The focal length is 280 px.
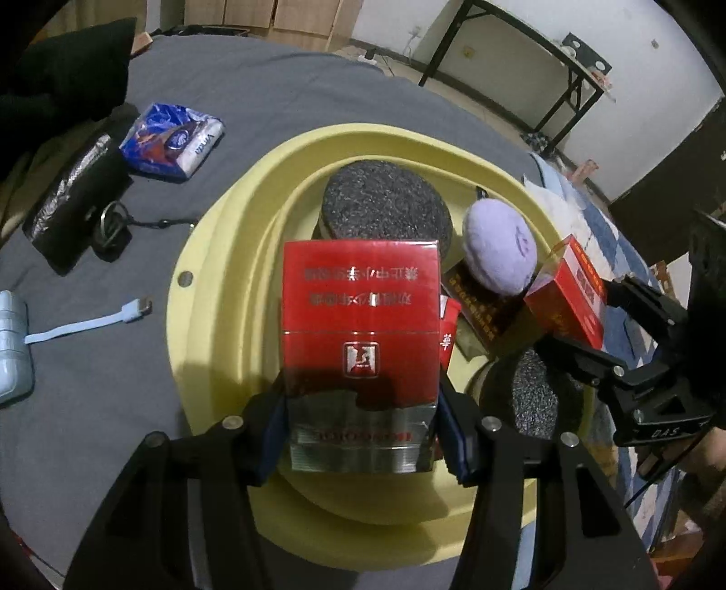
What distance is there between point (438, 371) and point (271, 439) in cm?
5.9

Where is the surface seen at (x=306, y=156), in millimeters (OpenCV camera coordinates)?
(-29, -77, 132)

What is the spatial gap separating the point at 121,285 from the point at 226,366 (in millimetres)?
92

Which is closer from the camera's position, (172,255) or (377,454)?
(377,454)

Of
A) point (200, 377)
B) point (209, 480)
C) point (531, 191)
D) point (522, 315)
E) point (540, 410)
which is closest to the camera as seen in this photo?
point (209, 480)

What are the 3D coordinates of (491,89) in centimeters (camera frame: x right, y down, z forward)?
(95.9, -155.5, 143.8)

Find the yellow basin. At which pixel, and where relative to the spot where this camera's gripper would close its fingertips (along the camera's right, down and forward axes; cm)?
(218, 281), offset (-5.6, -4.3, -3.2)

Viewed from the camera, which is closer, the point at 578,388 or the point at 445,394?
the point at 445,394

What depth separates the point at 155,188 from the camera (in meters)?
0.135

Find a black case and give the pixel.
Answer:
[72,204]

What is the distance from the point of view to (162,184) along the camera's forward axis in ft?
0.453

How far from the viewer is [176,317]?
98 millimetres

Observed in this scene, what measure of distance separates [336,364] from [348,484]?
6.7 cm

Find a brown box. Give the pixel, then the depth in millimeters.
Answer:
(481, 308), 151 millimeters

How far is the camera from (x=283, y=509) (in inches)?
3.34

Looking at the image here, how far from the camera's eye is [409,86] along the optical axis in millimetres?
264

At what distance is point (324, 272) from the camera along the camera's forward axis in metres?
0.092

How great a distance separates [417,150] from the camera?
15.9cm

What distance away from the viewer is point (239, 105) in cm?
18.0

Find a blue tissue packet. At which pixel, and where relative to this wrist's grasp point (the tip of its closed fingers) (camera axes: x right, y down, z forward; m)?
(172, 138), offset (-0.126, -0.144, 0.001)

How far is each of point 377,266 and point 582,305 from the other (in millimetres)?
133
